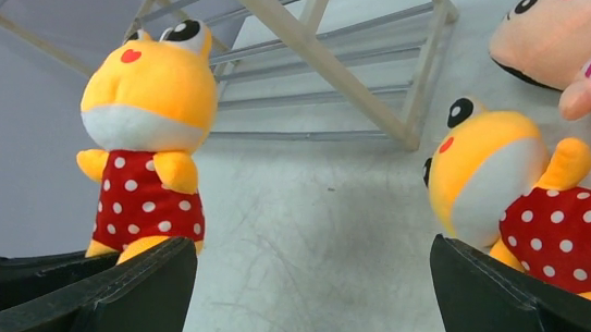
gripper lateral delta to the pink stuffed toy at pixel (582, 36) ... 20.2 centimeters to the right
distance from fingertips to the red dotted dress at pixel (137, 207) ... 19.3 centimeters
depth at the pink stuffed toy at pixel (582, 36) ... 31.3 centimeters
